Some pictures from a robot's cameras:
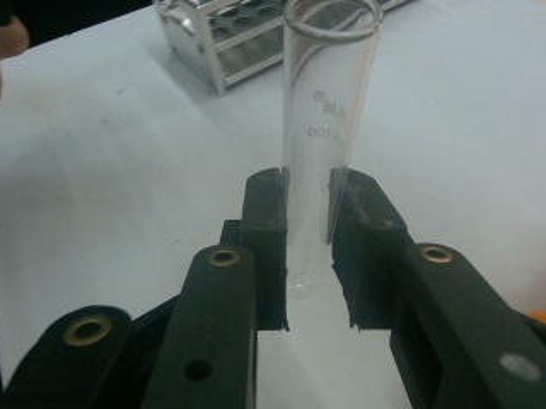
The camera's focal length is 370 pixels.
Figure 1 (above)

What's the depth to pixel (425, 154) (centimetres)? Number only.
24.0
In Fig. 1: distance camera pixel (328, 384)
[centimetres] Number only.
16.3
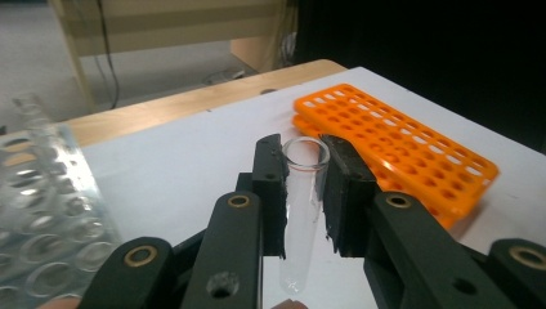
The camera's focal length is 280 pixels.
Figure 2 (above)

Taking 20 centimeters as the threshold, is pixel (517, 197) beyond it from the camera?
Yep
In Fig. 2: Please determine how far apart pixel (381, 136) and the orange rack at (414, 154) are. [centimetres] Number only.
4.3
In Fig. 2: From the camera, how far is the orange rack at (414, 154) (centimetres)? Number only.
32.9
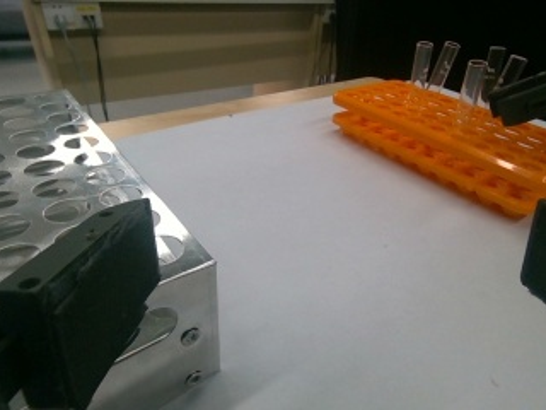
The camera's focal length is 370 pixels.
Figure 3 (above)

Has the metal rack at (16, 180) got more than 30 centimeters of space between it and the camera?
Nope
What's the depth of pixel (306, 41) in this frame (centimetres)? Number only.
181.2
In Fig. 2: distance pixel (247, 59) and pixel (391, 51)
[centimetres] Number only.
124.7
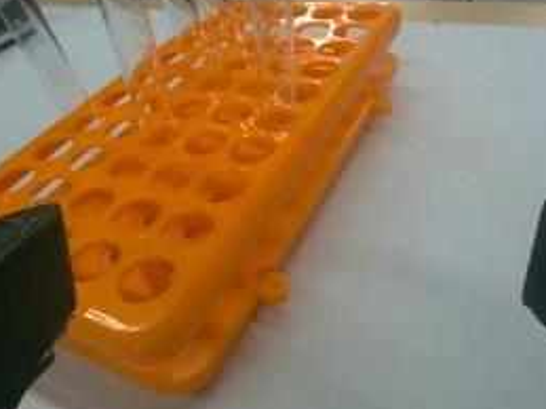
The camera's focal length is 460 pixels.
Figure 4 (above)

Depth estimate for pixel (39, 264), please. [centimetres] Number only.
7.4
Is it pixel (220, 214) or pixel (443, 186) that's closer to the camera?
pixel (220, 214)
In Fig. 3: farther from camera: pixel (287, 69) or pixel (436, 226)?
pixel (287, 69)
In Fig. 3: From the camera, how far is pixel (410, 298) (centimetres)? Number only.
23.1
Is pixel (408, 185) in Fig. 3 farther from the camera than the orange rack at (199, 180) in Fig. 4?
Yep
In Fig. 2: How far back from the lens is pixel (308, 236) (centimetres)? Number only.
10.2
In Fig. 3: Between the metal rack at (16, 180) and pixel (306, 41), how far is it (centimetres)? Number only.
182.7
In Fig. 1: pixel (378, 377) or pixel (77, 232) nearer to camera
pixel (378, 377)
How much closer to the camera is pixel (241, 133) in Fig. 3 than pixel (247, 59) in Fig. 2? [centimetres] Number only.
175.6
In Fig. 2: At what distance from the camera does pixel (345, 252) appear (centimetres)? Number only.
8.7
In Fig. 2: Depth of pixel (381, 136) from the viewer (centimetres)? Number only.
34.9
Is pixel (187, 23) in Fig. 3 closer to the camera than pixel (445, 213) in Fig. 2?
Nope
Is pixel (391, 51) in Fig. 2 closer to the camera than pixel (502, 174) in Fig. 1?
Nope
